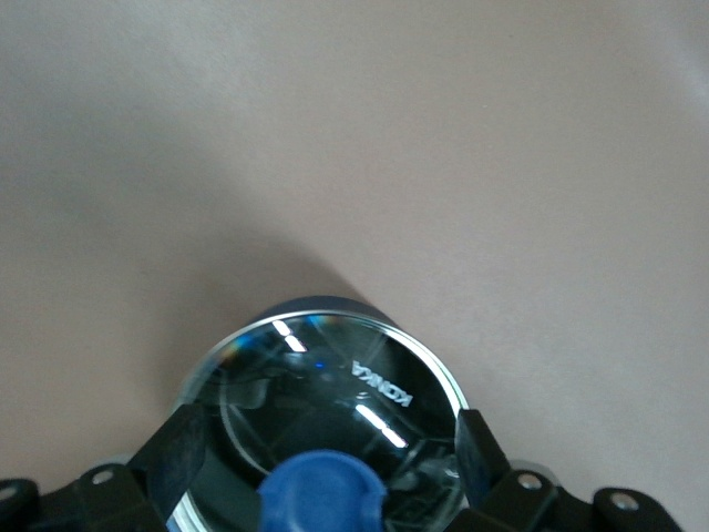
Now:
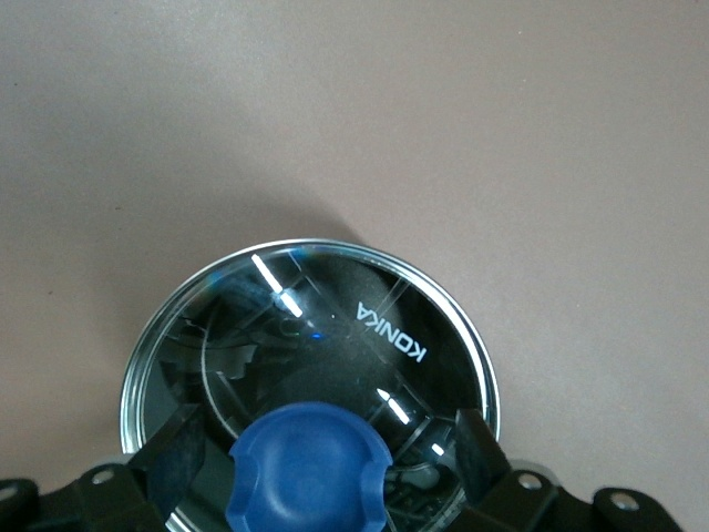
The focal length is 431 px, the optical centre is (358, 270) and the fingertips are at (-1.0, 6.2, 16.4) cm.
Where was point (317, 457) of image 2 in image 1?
[325, 491]
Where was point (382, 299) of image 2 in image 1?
[374, 356]
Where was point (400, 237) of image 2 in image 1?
[389, 286]
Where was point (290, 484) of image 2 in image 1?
[306, 513]
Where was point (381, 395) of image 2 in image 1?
[375, 428]
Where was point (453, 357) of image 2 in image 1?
[435, 401]
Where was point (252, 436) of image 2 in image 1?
[275, 478]
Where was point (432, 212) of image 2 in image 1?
[415, 262]
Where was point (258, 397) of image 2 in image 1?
[272, 431]
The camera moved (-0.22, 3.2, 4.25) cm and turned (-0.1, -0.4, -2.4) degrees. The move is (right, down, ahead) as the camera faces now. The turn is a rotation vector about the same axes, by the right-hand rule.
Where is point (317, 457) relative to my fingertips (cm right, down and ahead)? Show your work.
Same point in image 1: (325, 491)
Lens distortion: small
Corrected for the turn = (325, 491) rotated by (0.1, 0.4, 2.4) degrees = (319, 488)
Parallax in y = 488 - 457 = 31 px
Pixels from centre = 488 - 270 = 218 px
Depth = (focal length * move down - pixels from centre * move ahead) / parallax = (431 * 3.2 - 218 * 4.25) / 31 = (1379.2 - 926.5) / 31 = 452.7 / 31 = 14.6 cm
Right of the camera = (x - centre x) * depth / focal length = (317 - 358) * 14.6 / 431 = -1.4 cm
Down from the camera = (y - centre y) * depth / focal length = (457 - 270) * 14.6 / 431 = 6.3 cm
Offset = (right, down, depth) - fingertips = (-1.4, 6.3, 14.6) - (-1.0, 6.2, 16.4) = (-0.4, 0.1, -1.8) cm
Between the fingers? yes
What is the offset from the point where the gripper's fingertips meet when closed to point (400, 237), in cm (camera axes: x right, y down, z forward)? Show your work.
Same point in image 1: (389, 286)
Lens distortion: small
Corrected for the turn = (389, 286) rotated by (0.1, 0.4, 2.4) degrees = (391, 287)
Parallax in y = 287 - 237 = 50 px
Pixels from centre = 287 - 270 = 17 px
Depth = (focal length * move down - pixels from centre * move ahead) / parallax = (431 * 3.2 - 17 * 4.25) / 50 = (1379.2 - 72.25) / 50 = 1306.95 / 50 = 26.1 cm
Right of the camera = (x - centre x) * depth / focal length = (400 - 358) * 26.1 / 431 = 2.5 cm
Down from the camera = (y - centre y) * depth / focal length = (237 - 270) * 26.1 / 431 = -2.0 cm
Offset = (right, down, depth) - fingertips = (2.5, -2.0, 26.1) - (-1.0, 6.2, 16.4) = (3.5, -8.2, 9.7) cm
Between the fingers? no
